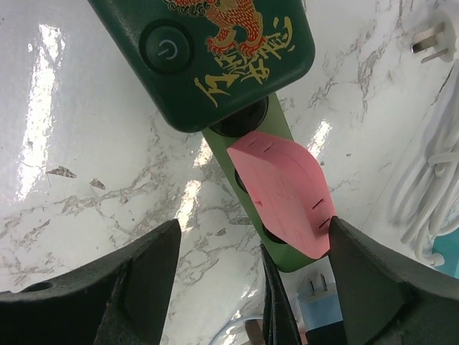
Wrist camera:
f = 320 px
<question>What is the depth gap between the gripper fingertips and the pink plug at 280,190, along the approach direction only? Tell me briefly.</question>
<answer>0.6 inches from the fingertips.</answer>
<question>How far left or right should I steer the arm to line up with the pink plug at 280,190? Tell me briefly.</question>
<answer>I'd say 0.5 inches right.</answer>
